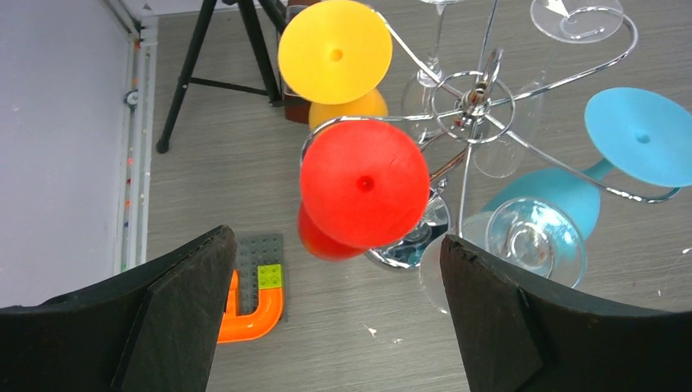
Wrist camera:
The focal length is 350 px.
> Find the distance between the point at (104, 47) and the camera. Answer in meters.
0.606 m
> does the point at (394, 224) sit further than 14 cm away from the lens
yes
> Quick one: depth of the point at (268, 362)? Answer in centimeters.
48.3 cm
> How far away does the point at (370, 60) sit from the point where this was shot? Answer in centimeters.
23.1 cm
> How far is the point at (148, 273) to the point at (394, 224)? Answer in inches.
5.2 in
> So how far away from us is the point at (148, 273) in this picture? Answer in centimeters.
9.4 cm
